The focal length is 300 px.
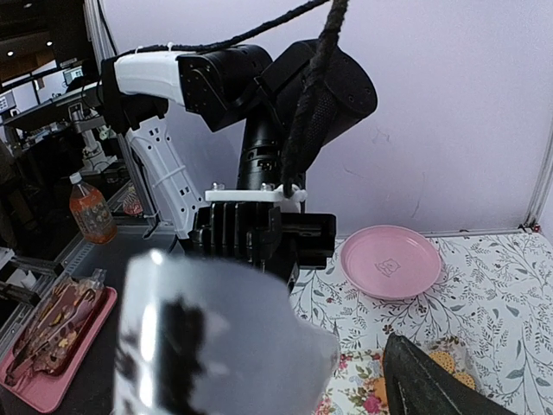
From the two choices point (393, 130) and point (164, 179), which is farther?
point (393, 130)

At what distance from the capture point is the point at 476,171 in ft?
1.843

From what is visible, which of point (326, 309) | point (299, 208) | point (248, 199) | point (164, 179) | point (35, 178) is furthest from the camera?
point (35, 178)

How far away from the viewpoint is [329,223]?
7.70 inches

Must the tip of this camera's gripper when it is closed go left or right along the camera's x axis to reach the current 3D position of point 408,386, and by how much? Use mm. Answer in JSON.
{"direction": "right", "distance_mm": 36}

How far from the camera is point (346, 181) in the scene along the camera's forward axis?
24.97 inches

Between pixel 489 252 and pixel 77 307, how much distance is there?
0.850 metres

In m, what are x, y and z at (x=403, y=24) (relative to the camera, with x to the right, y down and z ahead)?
(0.231, -0.330, 0.434)

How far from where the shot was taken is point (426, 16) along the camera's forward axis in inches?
16.36

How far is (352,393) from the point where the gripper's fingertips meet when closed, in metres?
0.339

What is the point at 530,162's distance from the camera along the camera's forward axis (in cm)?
51.8

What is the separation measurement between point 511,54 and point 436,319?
0.538 metres

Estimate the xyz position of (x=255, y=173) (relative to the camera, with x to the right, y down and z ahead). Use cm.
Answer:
(-1.6, -2.4, 21.9)

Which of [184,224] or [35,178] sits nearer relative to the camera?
[184,224]

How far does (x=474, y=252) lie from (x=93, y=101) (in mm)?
1033

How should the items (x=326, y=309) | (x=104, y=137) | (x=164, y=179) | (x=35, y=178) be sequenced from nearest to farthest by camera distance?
(x=164, y=179) < (x=326, y=309) < (x=104, y=137) < (x=35, y=178)

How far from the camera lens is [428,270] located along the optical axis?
0.494 m

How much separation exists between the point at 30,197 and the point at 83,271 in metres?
3.068

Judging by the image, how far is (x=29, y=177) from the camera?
2.534 meters

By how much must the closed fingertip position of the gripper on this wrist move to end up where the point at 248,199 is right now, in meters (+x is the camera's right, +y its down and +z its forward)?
(-0.014, -0.055, 0.031)

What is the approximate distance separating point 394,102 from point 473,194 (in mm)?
305

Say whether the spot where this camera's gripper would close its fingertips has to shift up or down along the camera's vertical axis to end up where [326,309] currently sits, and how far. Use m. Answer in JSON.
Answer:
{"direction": "down", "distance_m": 0.126}

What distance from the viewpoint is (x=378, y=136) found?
0.566 m

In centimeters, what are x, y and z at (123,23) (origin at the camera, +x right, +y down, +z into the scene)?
(-33.3, -39.2, 49.3)

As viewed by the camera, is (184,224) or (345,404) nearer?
(345,404)

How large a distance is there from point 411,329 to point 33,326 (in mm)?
712

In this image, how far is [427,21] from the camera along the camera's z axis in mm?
420
